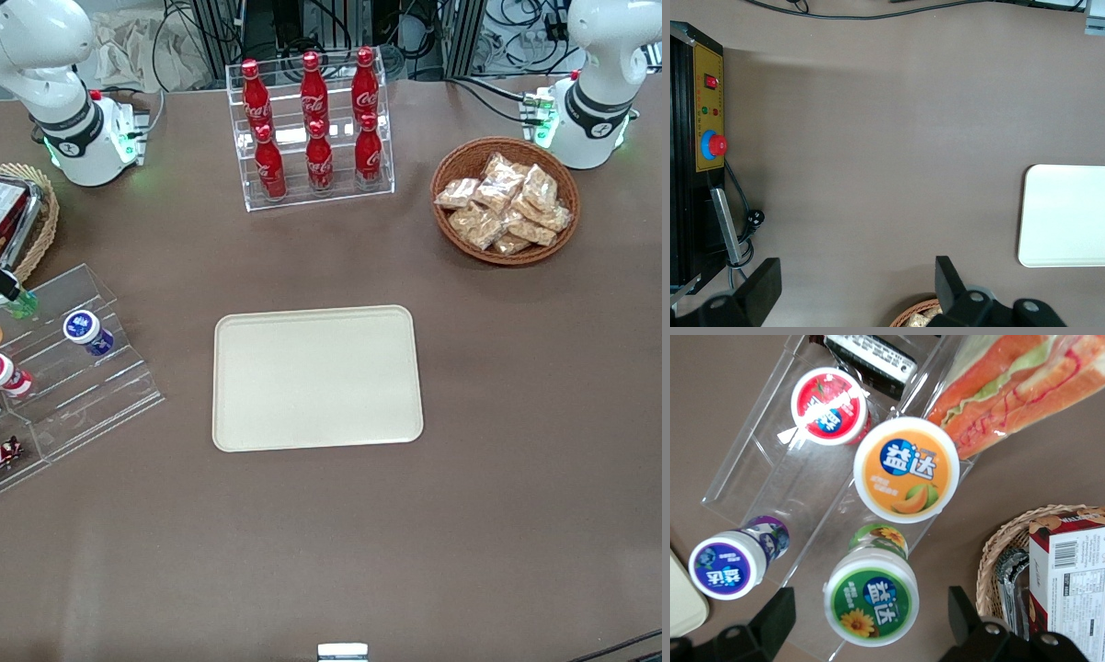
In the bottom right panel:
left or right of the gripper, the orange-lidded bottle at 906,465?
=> right
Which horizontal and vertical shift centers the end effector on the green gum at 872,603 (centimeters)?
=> 0.0 centimetres to the left, 0.4 centimetres down
